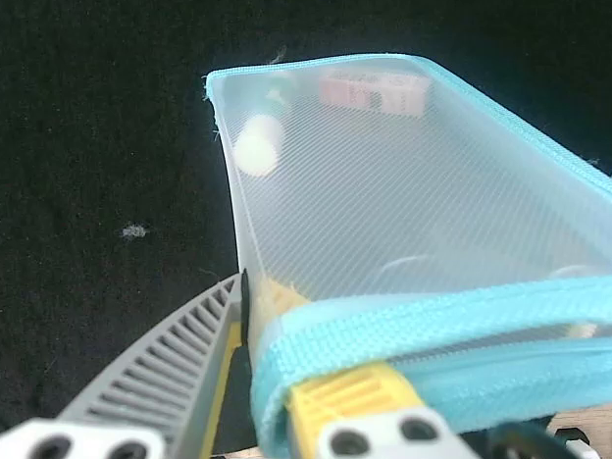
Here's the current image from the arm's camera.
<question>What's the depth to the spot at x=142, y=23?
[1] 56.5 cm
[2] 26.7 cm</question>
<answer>2</answer>
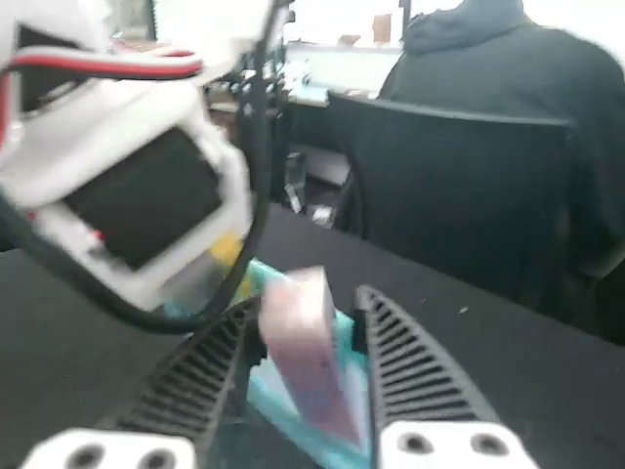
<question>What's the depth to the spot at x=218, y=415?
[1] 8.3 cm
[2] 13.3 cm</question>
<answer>1</answer>
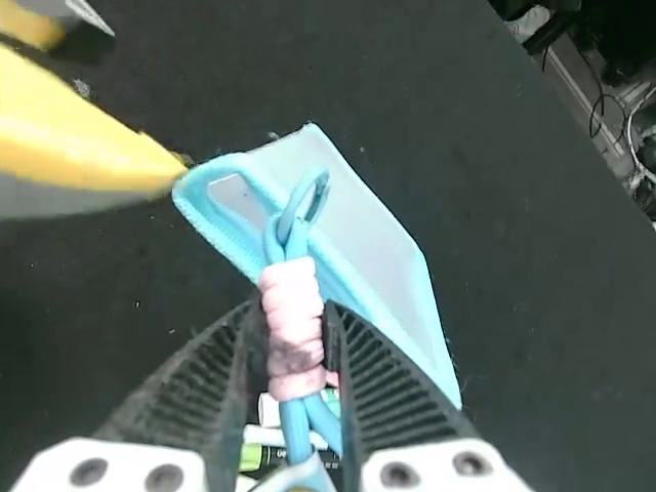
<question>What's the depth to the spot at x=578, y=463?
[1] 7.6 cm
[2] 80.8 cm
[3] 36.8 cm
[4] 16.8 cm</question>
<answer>3</answer>
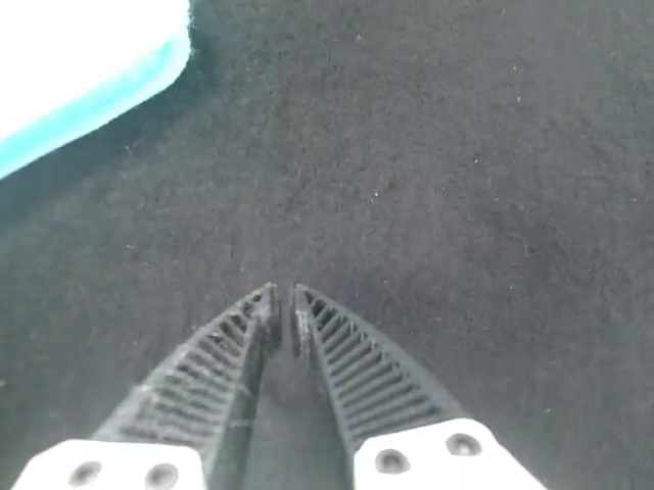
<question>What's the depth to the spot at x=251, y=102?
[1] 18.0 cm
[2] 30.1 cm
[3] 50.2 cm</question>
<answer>1</answer>
